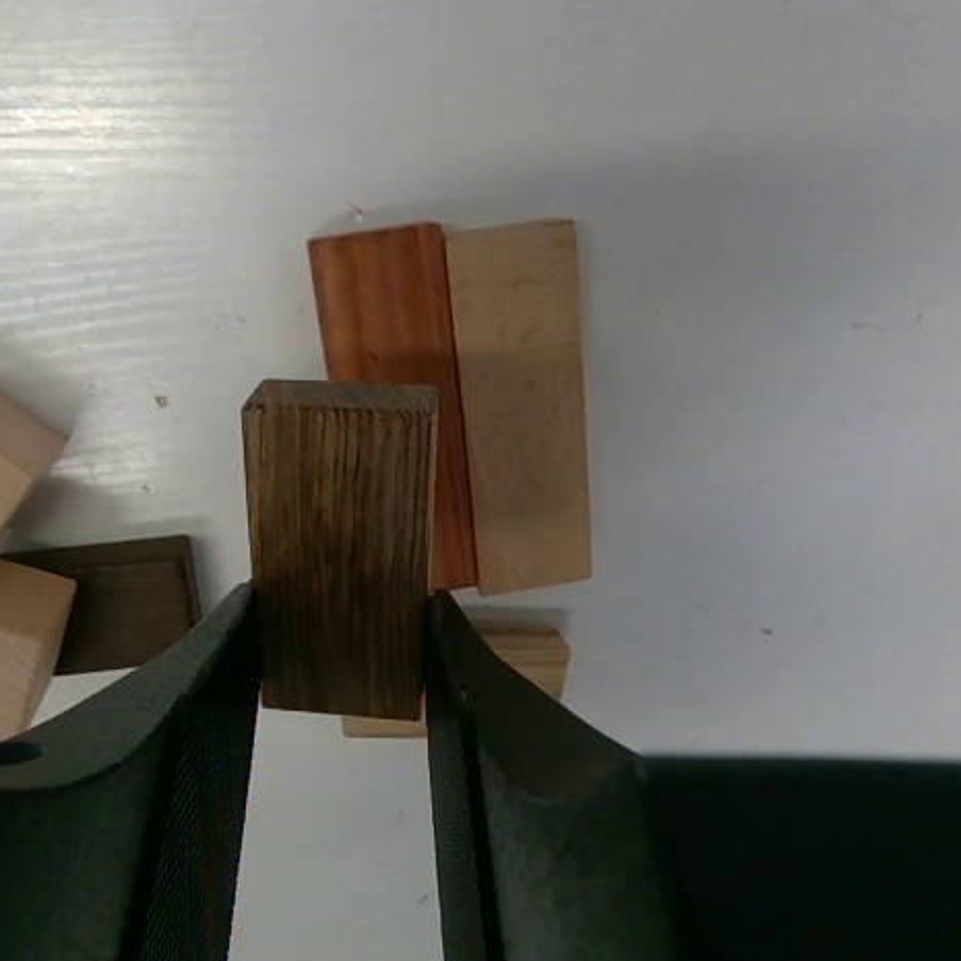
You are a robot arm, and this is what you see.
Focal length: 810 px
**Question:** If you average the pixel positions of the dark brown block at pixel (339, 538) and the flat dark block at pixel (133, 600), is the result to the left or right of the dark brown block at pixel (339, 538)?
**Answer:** left

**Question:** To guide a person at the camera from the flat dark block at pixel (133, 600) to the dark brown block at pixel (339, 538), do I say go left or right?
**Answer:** right

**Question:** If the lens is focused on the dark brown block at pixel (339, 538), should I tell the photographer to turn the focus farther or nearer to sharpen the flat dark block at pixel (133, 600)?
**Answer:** farther

